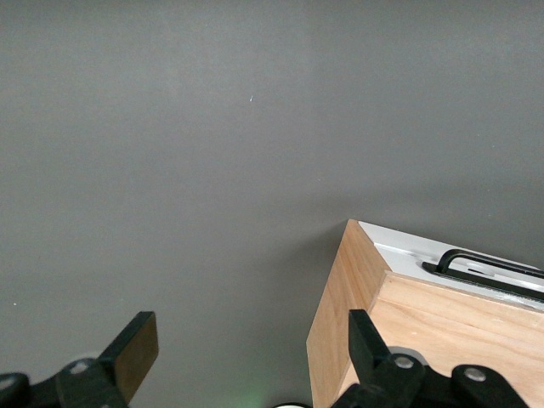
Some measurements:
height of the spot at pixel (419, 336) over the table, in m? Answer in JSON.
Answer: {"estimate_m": 0.213}
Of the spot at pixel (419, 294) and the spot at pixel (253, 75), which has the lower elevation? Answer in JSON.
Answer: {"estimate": "spot at pixel (253, 75)"}
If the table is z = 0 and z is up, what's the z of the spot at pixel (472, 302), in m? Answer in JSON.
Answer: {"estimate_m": 0.213}
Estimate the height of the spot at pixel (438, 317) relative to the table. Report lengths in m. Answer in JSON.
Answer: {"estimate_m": 0.213}
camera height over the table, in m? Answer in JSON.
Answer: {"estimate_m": 0.539}
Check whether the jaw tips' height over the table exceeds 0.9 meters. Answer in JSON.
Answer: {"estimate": false}
